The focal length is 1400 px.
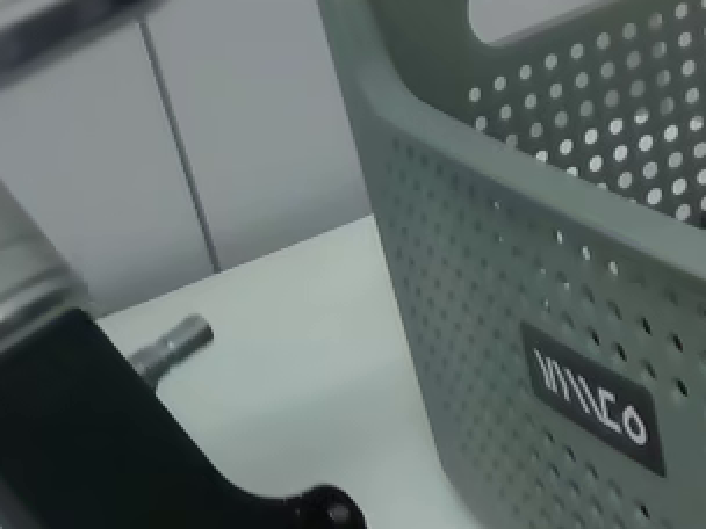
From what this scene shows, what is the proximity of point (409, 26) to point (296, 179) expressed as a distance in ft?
0.895

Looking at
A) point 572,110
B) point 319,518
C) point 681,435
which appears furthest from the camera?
point 572,110

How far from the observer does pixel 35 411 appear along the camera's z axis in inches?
12.24

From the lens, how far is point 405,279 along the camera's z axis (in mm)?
429

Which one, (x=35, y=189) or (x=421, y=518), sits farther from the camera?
(x=35, y=189)

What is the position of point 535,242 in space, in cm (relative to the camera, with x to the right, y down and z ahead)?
(4.1, -0.5, 32.1)

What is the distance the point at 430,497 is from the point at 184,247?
27.4cm

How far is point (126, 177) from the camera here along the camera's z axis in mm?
697

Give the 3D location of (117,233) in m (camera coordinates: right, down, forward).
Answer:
(-0.118, -0.016, 0.704)

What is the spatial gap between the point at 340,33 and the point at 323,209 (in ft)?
1.168

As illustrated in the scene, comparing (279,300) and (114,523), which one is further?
(279,300)

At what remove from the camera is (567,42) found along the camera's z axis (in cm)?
49.6

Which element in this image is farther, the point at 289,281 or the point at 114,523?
the point at 289,281

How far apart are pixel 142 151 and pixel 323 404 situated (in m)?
0.198

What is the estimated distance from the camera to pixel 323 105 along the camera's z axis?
0.723 metres

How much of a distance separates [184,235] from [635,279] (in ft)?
1.492

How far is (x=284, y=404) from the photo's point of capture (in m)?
0.568

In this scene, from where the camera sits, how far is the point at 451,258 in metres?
0.379

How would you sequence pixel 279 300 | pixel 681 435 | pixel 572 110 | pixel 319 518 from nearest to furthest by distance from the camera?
pixel 681 435
pixel 319 518
pixel 572 110
pixel 279 300

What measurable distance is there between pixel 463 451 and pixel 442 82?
125 mm

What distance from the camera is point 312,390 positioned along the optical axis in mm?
575

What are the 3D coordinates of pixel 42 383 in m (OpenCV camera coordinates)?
(-0.070, 0.027, 0.314)

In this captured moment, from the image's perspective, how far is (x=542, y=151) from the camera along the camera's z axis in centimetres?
50.2
